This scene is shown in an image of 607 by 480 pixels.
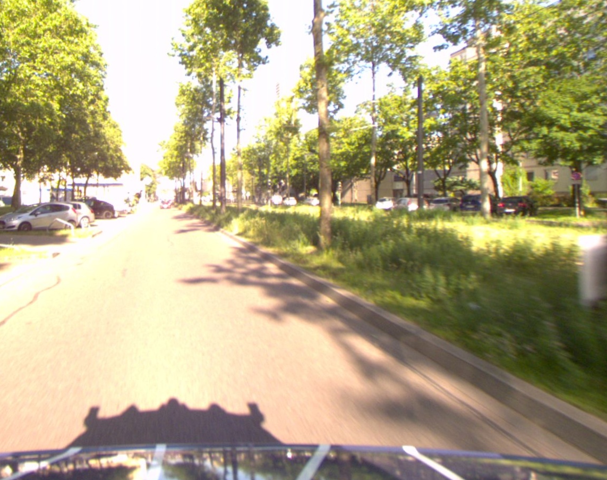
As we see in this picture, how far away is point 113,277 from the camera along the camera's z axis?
9.67m

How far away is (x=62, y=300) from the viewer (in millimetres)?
7439

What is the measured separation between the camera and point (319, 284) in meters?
8.73

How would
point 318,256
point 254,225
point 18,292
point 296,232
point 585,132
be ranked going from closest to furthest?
1. point 18,292
2. point 318,256
3. point 296,232
4. point 254,225
5. point 585,132

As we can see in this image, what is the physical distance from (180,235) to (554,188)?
4489cm

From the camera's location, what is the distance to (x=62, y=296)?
25.2 ft

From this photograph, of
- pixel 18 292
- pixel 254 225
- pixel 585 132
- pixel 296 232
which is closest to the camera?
pixel 18 292

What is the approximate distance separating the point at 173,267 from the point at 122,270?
48.0 inches

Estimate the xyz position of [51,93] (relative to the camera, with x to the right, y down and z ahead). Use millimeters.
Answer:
(-14846, -8610, 25323)

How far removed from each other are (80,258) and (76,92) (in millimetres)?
16645

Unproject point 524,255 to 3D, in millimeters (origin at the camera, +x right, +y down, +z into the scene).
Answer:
(3027, 189, 8459)

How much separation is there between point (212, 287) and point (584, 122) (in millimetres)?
29698

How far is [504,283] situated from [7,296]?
800 cm

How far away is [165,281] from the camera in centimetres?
942

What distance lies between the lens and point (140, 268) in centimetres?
1096

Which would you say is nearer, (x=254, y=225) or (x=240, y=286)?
(x=240, y=286)

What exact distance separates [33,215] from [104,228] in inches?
214

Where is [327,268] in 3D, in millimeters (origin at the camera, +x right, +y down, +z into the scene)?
(301, 516, 9565)

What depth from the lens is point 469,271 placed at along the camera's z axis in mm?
6861

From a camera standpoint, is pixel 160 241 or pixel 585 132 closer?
pixel 160 241

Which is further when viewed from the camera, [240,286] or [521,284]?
[240,286]

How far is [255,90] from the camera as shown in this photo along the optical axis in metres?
35.4

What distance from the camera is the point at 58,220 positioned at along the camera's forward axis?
18395 mm
